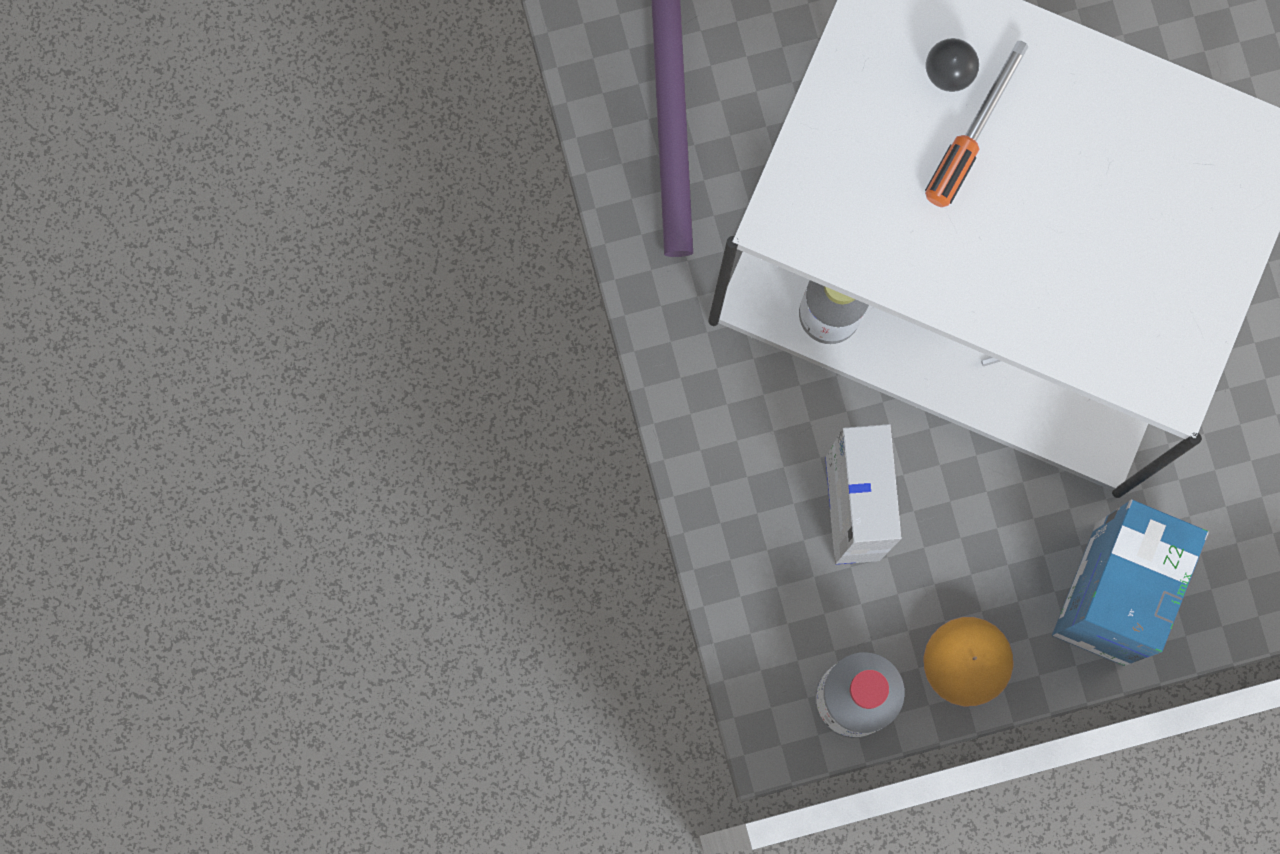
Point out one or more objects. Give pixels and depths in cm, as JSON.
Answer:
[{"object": "ball", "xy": [952, 65], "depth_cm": 216.2}]

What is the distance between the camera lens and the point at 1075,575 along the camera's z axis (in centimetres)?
246.7

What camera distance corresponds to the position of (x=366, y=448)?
10.489ft

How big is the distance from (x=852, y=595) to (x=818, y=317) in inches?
9.60

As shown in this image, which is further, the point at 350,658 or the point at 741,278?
the point at 350,658

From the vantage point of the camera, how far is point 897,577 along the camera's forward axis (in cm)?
246.6

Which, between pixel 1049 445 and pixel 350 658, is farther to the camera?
pixel 350 658

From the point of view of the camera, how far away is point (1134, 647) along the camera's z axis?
233.3cm

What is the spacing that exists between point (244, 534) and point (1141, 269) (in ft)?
4.269

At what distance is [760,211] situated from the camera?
2183mm

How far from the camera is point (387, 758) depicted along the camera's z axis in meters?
3.148

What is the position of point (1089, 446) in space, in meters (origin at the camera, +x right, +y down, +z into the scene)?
(0.378, 0.016, 2.469)

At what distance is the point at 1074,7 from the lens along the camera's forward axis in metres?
2.542

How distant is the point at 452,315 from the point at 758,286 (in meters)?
0.798

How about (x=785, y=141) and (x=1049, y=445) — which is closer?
(x=785, y=141)

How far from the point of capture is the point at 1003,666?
239.7cm

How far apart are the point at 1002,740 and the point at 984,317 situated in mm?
1083

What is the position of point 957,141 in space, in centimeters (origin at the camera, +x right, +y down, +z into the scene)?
(23.5, -21.1, 217.6)
